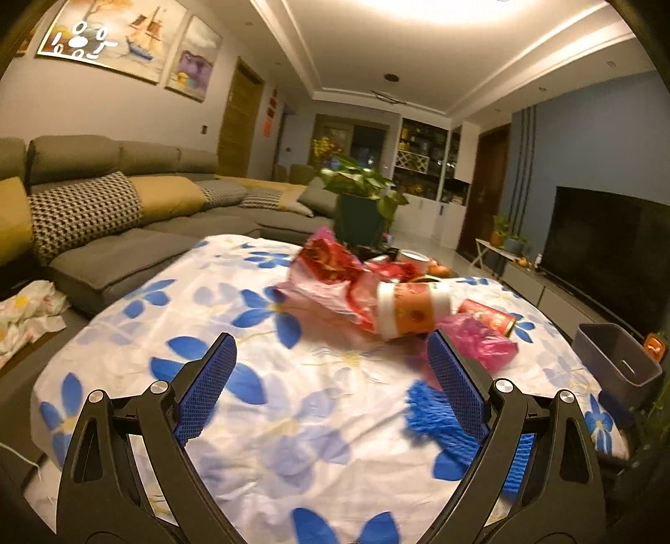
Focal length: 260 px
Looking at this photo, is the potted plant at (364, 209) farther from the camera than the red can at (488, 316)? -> Yes
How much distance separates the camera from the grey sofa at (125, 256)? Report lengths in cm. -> Estimated at 67.6 centimeters.
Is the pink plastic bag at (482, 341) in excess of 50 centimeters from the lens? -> No
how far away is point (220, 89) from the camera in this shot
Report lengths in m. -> Depth: 2.081 meters.
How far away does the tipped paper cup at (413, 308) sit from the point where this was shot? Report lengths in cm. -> Around 26.9 centimeters.
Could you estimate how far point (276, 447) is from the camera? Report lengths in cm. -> About 14.9 centimeters from the camera.
